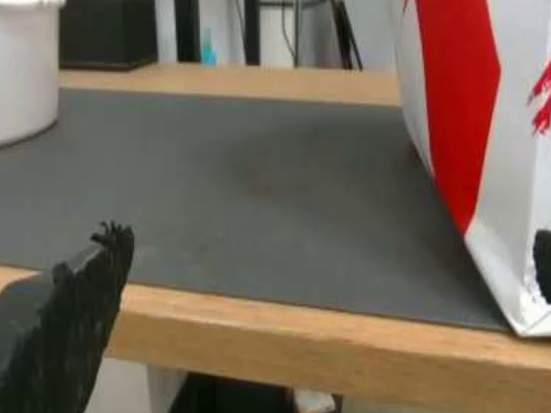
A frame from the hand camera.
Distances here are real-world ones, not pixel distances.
The straight-line distance between the point at (477, 204) and the point at (241, 397) is 1177 millimetres.
The point at (85, 313) lies at roughly 106 millimetres from the camera.
Seen from the camera, the point at (153, 32) lies at a depth of 903 millimetres.
